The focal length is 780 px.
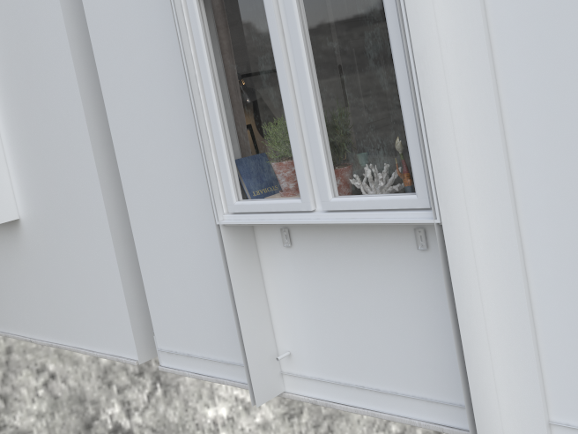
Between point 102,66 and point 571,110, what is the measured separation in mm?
2367

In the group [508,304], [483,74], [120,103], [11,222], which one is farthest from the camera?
[11,222]

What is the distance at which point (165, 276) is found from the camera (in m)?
3.85

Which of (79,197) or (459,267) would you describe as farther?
(79,197)

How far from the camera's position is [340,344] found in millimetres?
3115

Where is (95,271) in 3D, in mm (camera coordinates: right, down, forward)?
(-1059, 295, 4315)

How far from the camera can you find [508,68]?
7.57 feet

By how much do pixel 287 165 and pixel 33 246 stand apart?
2441mm

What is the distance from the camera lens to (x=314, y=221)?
280cm

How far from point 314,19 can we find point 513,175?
84cm

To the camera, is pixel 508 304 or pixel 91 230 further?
pixel 91 230

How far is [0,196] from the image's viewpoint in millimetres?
4717

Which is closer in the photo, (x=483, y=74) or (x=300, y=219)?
(x=483, y=74)

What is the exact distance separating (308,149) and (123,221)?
5.52ft

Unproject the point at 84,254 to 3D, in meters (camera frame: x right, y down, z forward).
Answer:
(-1.13, 0.21, 4.36)

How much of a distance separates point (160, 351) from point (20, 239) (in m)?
1.40

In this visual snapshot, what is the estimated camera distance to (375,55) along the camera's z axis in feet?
8.18

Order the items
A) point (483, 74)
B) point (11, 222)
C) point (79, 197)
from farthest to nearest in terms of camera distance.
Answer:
1. point (11, 222)
2. point (79, 197)
3. point (483, 74)

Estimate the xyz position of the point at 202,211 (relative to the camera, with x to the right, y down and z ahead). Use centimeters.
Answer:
(-39, -3, 352)

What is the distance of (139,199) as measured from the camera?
3.84 metres

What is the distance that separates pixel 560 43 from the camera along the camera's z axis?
218 centimetres

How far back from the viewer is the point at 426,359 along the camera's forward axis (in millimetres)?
2827

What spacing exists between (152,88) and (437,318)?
168cm
